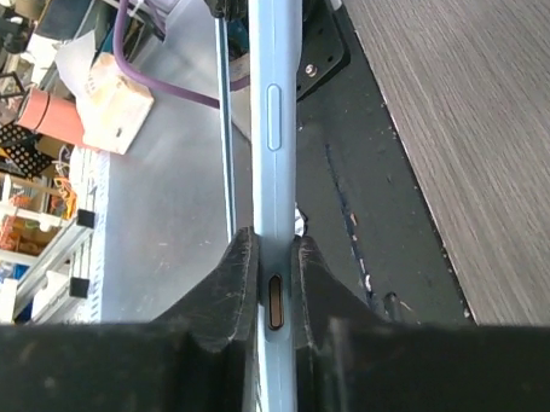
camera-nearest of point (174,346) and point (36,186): point (174,346)
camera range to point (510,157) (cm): 27
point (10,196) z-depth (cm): 271
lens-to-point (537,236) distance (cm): 25
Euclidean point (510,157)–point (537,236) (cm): 5
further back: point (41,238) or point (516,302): point (41,238)
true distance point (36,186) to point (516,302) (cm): 319
